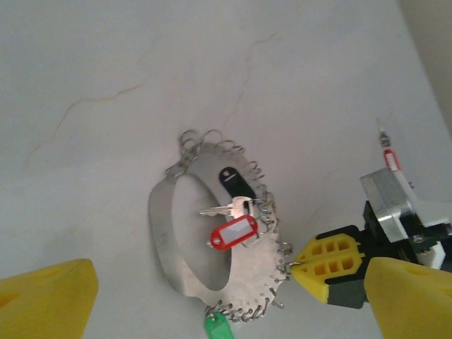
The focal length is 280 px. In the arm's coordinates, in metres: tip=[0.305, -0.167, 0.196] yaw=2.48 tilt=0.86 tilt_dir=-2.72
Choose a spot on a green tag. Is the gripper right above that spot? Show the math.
Green tag: at (217, 325)
Where the gripper would land: (133, 260)
Error right in the picture: about 0.079 m
Error up in the picture: about -0.060 m
Picture right, in the arm's axes = (cos(yaw), sin(yaw)) = (cos(2.48), sin(2.48)) = (-0.789, 0.614)
Picture up, in the arm's axes = (-sin(yaw), cos(yaw)) = (-0.614, -0.789)
Move = error right * picture right + error up * picture up = 0.079 * (-0.789, 0.614) + (-0.060) * (-0.614, -0.789) = (-0.025, 0.096) m
Goal = tip + move = (0.305, -0.167) + (-0.025, 0.096) = (0.280, -0.071) m
Distance to move = sqrt((-0.025)^2 + 0.096^2) = 0.099 m
Lined up (within 0.02 m)? 0.099 >= 0.02, so no
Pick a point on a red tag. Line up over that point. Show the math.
Red tag: at (234, 232)
Where the gripper would land: (133, 260)
Error right in the picture: about 0.087 m
Error up in the picture: about 0.025 m
Picture right, in the arm's axes = (cos(yaw), sin(yaw)) = (cos(2.48), sin(2.48)) = (-0.789, 0.614)
Picture up, in the arm's axes = (-sin(yaw), cos(yaw)) = (-0.614, -0.789)
Move = error right * picture right + error up * picture up = 0.087 * (-0.789, 0.614) + 0.025 * (-0.614, -0.789) = (-0.084, 0.034) m
Goal = tip + move = (0.305, -0.167) + (-0.084, 0.034) = (0.221, -0.133) m
Distance to move = sqrt((-0.084)^2 + 0.034^2) = 0.091 m
Lined up before the move (within 0.02 m)? 0.091 >= 0.02, so no
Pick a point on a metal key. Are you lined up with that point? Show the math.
Metal key: at (236, 208)
Where the gripper would land: (133, 260)
Error right in the picture: about 0.094 m
Error up in the picture: about 0.049 m
Picture right, in the arm's axes = (cos(yaw), sin(yaw)) = (cos(2.48), sin(2.48)) = (-0.789, 0.614)
Picture up, in the arm's axes = (-sin(yaw), cos(yaw)) = (-0.614, -0.789)
Move = error right * picture right + error up * picture up = 0.094 * (-0.789, 0.614) + 0.049 * (-0.614, -0.789) = (-0.104, 0.019) m
Goal = tip + move = (0.305, -0.167) + (-0.104, 0.019) = (0.201, -0.148) m
Distance to move = sqrt((-0.104)^2 + 0.019^2) = 0.106 m
Lined up (within 0.02 m)? 0.106 >= 0.02, so no
